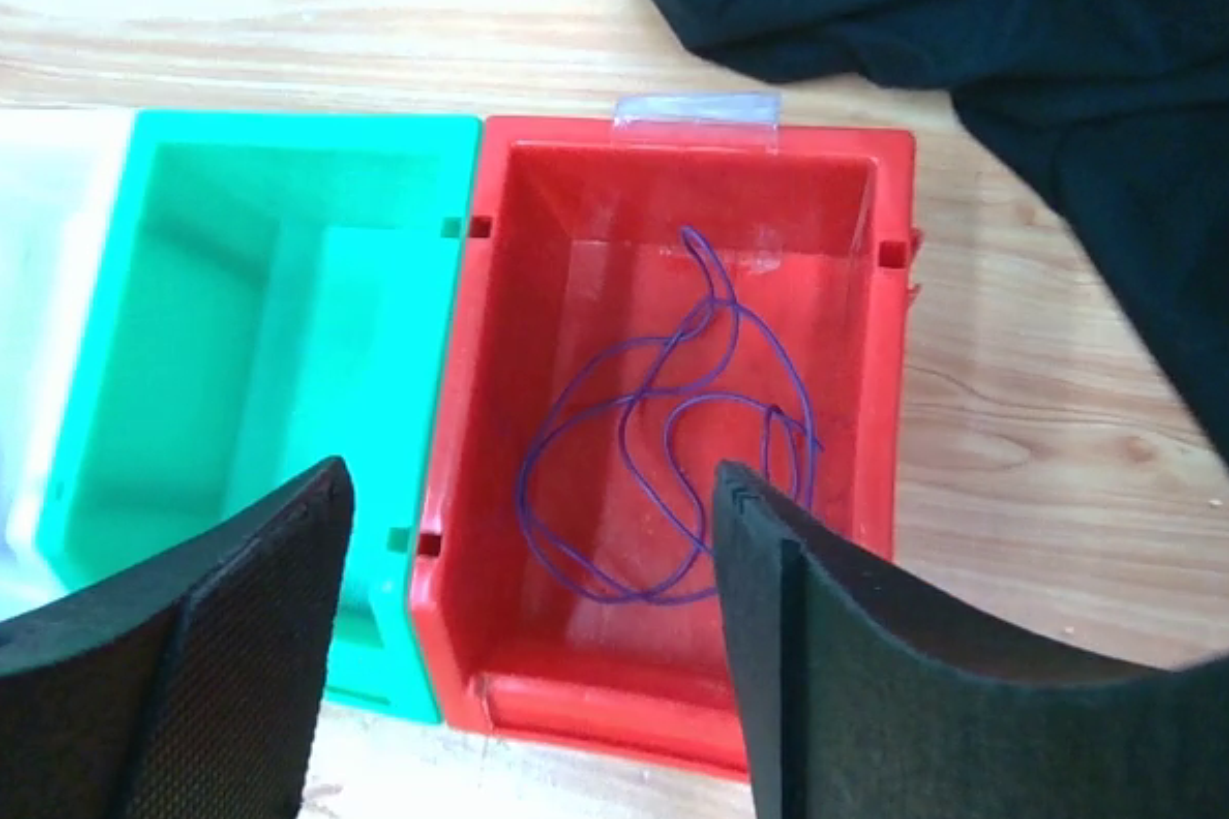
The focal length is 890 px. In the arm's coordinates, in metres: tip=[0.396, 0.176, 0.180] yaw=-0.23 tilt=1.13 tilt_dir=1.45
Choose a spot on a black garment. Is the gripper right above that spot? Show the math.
Black garment: at (1182, 29)
Going straight down, the gripper lands at: (658, 540)
Gap right in the image ≈ 0.157 m
Gap up in the image ≈ 0.133 m
Image right, in the arm's axes = (cos(yaw), sin(yaw)) = (cos(-0.23), sin(-0.23)) = (0.974, -0.228)
Image up, in the arm's axes = (-sin(yaw), cos(yaw)) = (0.228, 0.974)
Move = gap right * image right + gap up * image up = 0.157 * (0.974, -0.228) + 0.133 * (0.228, 0.974) = (0.183, 0.094) m
Goal = tip + move = (0.396, 0.176) + (0.183, 0.094) = (0.579, 0.270) m
Distance to move = sqrt(0.183^2 + 0.094^2) = 0.206 m
Lined up (within 0.02 m)? 0.206 >= 0.02, so no
